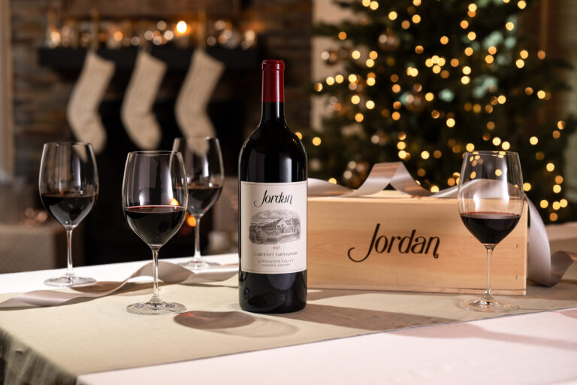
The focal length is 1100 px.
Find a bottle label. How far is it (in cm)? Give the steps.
Location: (273, 227)
Edge pixels: (273, 183), (273, 273)
Apparent span = 273 - 183 = 90 px
Real span ≈ 12.1 cm
Depth = focal length * real span / apparent span = 1100 * 12.1 / 90 = 147.9 cm
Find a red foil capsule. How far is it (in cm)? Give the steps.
Location: (273, 80)
Edge pixels: (273, 60), (273, 101)
Apparent span = 101 - 60 = 41 px
Real span ≈ 5.6 cm
Depth = focal length * real span / apparent span = 1100 * 5.6 / 41 = 150.2 cm
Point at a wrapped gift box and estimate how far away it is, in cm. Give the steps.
Location: (406, 247)
Edge pixels: (307, 234), (525, 262)
Apparent span = sqrt((525 - 307)^2 + (262 - 234)^2) = 220 px
Real span ≈ 33.5 cm
Depth = focal length * real span / apparent span = 1100 * 33.5 / 220 = 167.5 cm
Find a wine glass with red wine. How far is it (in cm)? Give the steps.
Location: (154, 211)
Edge pixels: (154, 151), (155, 313)
Apparent span = sqrt((155 - 154)^2 + (313 - 151)^2) = 162 px
Real span ≈ 22.2 cm
Depth = focal length * real span / apparent span = 1100 * 22.2 / 162 = 150.7 cm
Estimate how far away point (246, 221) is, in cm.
149.9
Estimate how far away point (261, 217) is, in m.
1.482
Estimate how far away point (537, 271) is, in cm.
168.9
